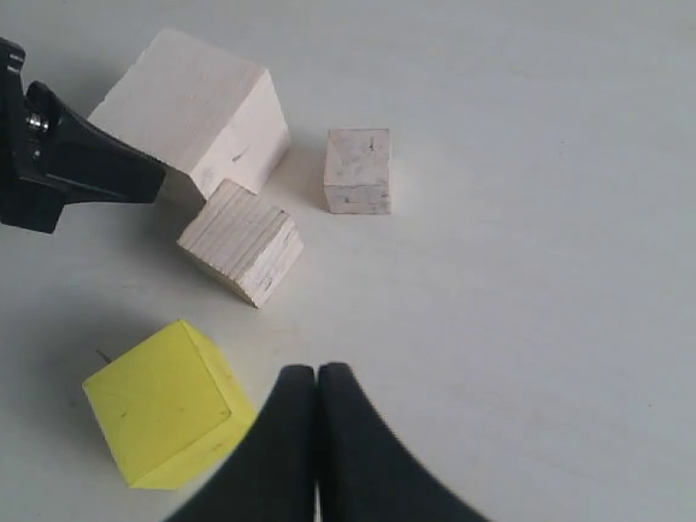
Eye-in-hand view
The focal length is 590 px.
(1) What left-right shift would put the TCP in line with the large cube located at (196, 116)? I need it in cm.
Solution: 6.2 cm to the left.
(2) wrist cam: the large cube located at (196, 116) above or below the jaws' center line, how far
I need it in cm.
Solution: 2.3 cm up.
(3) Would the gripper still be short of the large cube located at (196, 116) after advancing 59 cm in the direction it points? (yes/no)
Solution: No.
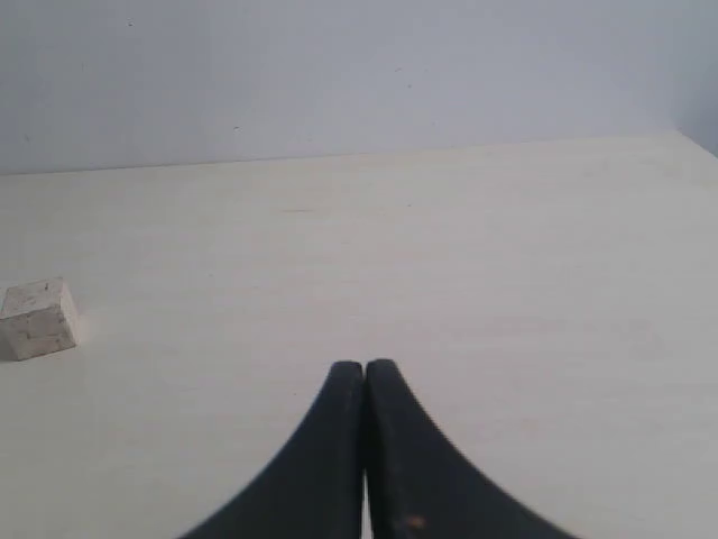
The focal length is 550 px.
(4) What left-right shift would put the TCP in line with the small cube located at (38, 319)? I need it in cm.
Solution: 22.0 cm to the left.
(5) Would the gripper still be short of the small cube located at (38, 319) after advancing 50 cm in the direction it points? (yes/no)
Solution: No.
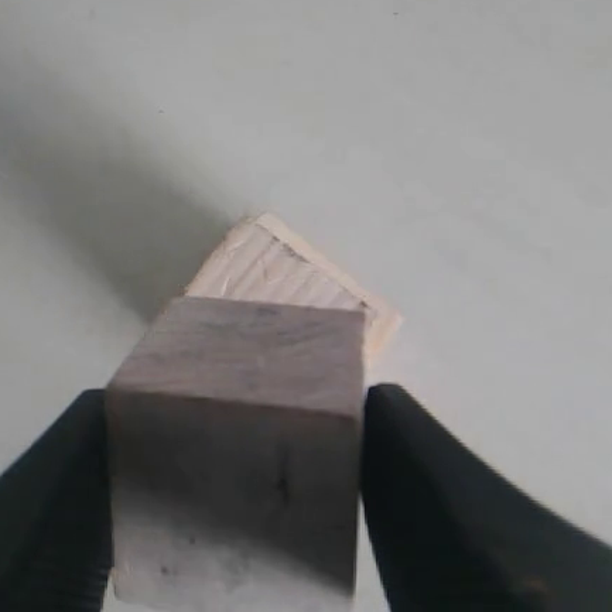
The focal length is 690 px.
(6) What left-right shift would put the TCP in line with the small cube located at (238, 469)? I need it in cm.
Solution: 0.1 cm to the left.
